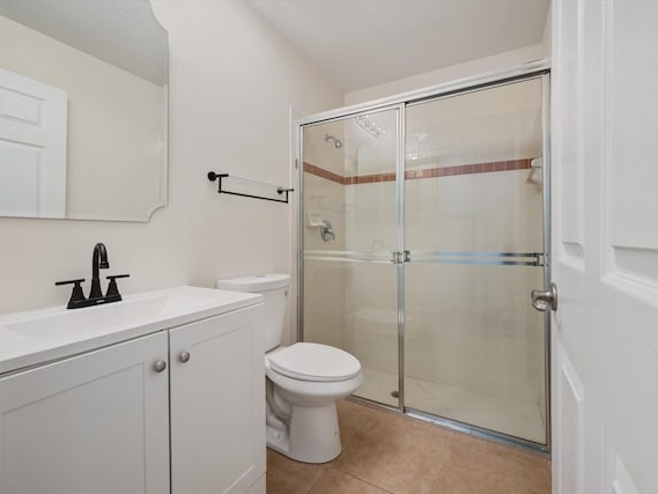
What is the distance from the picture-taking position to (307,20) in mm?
1856

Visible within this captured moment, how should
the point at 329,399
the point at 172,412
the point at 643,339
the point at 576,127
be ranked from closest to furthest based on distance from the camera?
the point at 643,339
the point at 576,127
the point at 172,412
the point at 329,399

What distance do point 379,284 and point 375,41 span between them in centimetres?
167

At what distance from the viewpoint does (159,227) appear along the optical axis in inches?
51.5

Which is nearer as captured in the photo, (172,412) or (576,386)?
(576,386)

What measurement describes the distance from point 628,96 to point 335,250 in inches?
75.0

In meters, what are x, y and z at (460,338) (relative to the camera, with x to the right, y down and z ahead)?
(0.91, 0.63, 2.01)

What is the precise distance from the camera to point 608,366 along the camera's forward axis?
14.5 inches

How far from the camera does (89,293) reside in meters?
1.07

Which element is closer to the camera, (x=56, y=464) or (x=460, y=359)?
(x=56, y=464)

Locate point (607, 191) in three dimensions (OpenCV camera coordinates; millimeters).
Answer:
(369, -73, 381)

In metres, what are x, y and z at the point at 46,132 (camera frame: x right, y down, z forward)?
(-0.88, -0.36, 0.98)

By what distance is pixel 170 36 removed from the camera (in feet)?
4.47

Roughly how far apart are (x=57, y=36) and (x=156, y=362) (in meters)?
1.10

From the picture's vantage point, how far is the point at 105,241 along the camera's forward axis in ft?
3.70

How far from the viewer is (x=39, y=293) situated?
97 cm

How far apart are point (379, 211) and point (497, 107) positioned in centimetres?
94

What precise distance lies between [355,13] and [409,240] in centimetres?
141

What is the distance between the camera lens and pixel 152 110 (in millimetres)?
1283

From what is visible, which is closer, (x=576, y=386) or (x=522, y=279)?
(x=576, y=386)

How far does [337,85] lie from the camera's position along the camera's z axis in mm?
2601

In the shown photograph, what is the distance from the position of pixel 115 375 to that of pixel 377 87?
272cm

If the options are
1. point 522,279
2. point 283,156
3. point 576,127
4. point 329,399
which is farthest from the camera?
point 283,156
